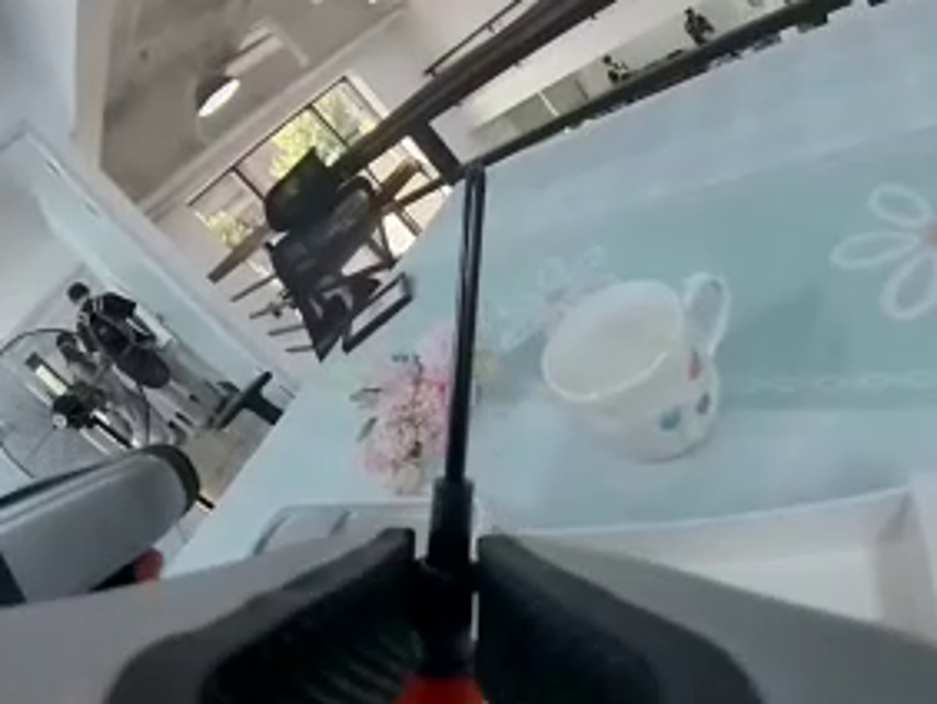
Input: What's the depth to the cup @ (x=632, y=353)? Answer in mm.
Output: Looks like 330 millimetres.
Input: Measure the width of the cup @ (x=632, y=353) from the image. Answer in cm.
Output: Around 11.3 centimetres, I'd say.
